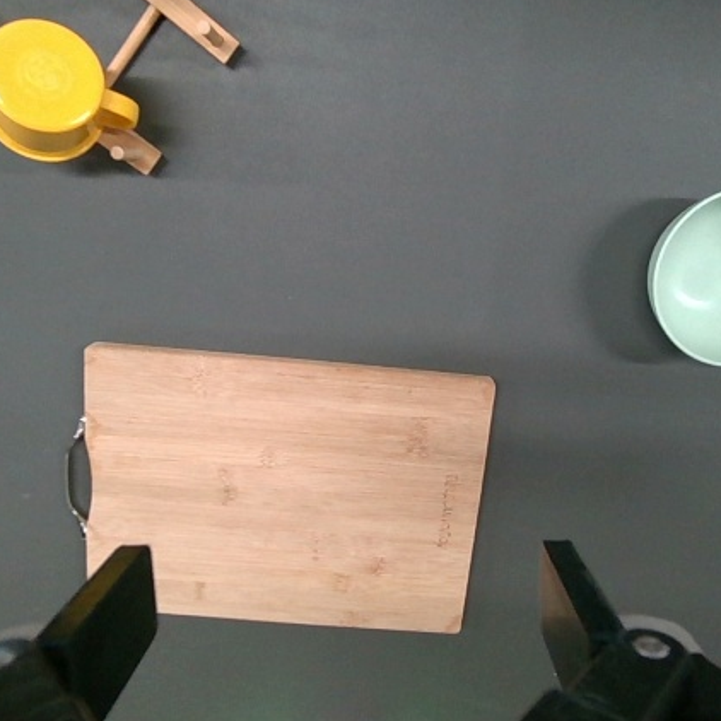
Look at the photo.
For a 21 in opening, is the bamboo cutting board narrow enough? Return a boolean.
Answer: True
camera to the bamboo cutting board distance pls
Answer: 22.0 in
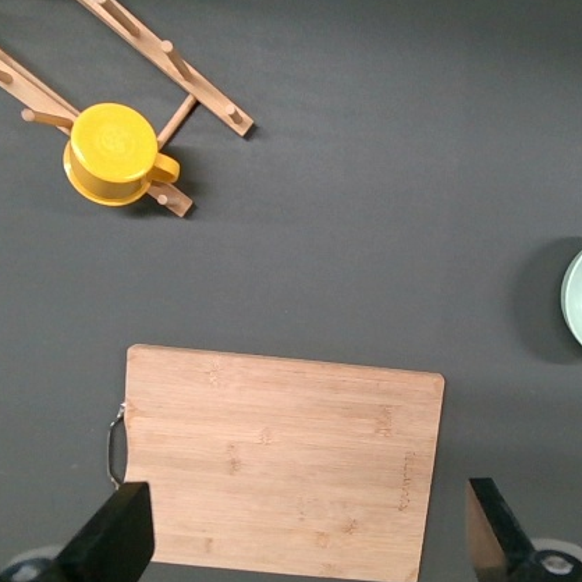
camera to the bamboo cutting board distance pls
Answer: 22.7 in
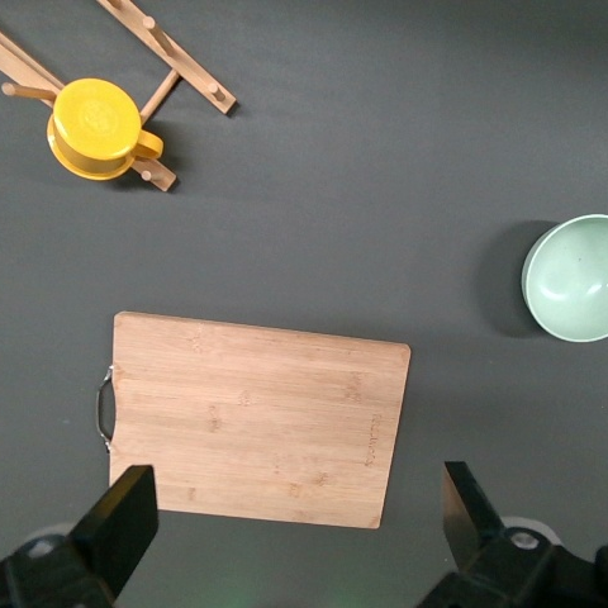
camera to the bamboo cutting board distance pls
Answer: 22.5 in
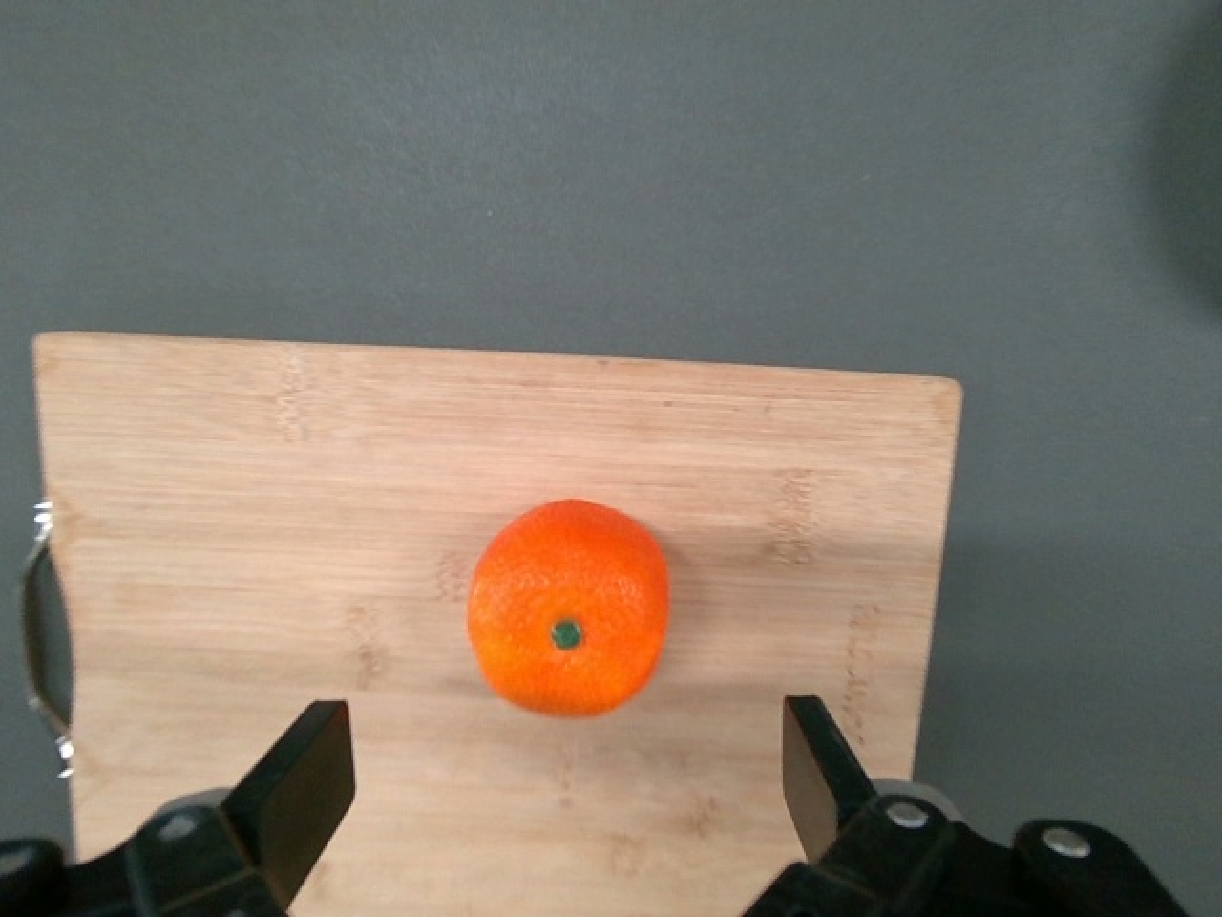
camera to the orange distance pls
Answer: 8.8 in
